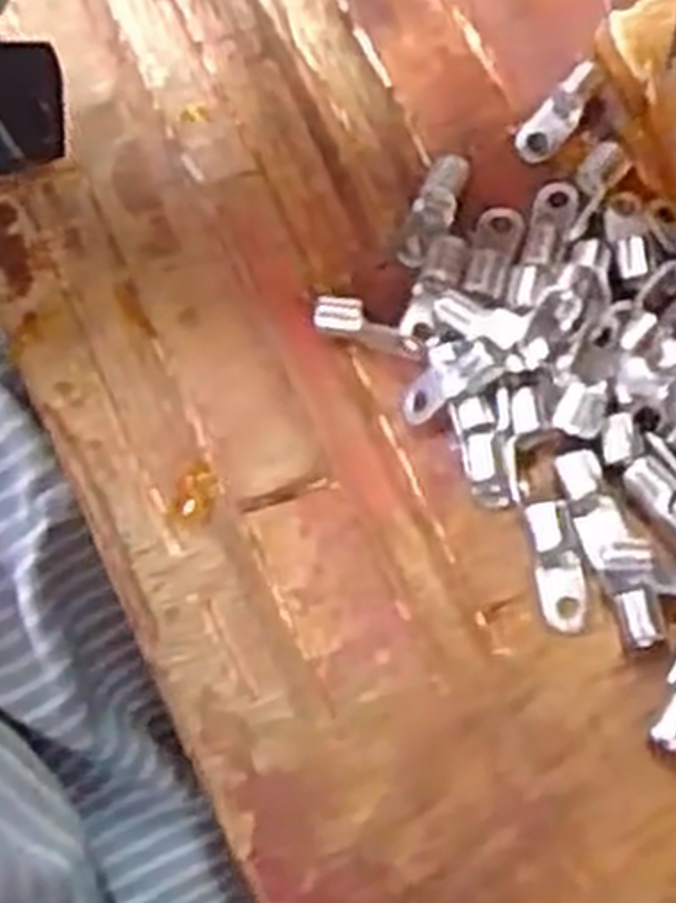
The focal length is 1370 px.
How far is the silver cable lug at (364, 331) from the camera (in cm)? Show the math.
Edge pixels: (312, 310), (420, 344)
Physical span ≈ 3.1 cm
Span in the image = √((420 - 312)² + (344 - 310)²) = 113 px
Distance = focal length × physical span / span in the image = 1370 × 3.1 / 113 = 37.6 cm
